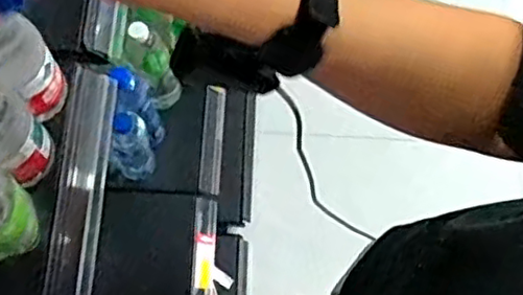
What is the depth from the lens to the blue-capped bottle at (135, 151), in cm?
109.0
